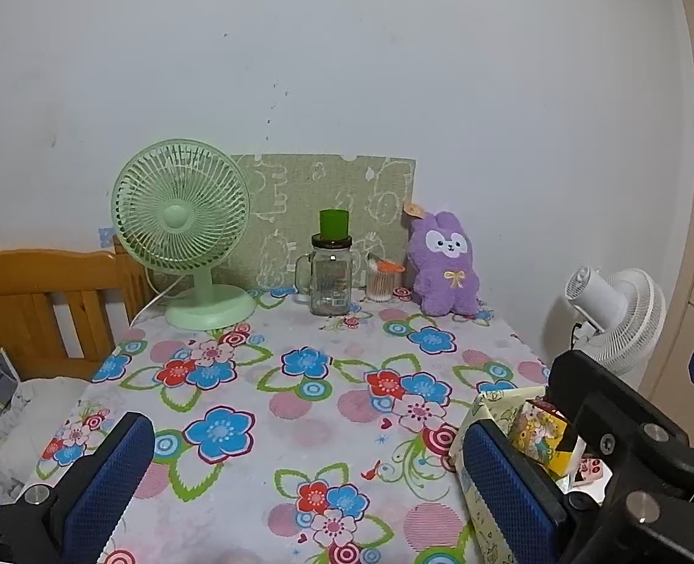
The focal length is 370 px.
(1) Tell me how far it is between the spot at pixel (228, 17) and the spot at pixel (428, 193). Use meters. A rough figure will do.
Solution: ~0.56 m
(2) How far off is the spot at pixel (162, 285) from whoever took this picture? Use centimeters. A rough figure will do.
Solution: About 75 cm.
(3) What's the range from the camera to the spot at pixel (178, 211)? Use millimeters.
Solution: It's about 483 mm away.
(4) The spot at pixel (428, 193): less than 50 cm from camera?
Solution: no
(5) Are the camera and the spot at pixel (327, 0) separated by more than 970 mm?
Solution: no
